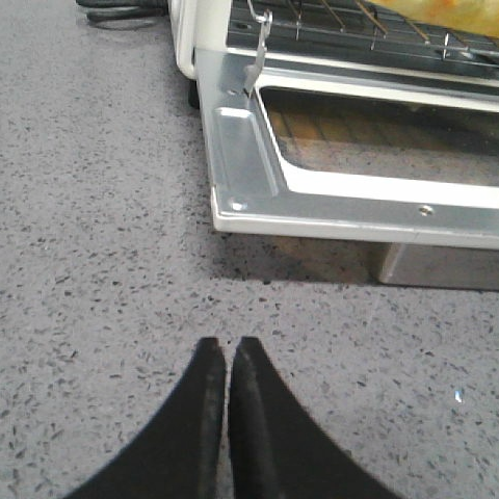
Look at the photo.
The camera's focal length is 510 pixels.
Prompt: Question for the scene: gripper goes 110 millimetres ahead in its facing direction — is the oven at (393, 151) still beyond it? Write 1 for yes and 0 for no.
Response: 1

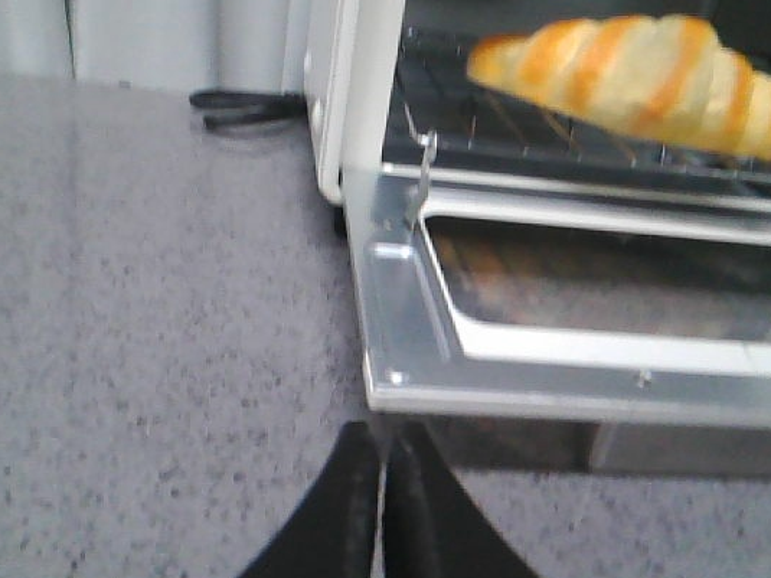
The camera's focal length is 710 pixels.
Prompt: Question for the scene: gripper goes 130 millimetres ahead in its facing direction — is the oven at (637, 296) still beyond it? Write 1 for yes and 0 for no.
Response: 1

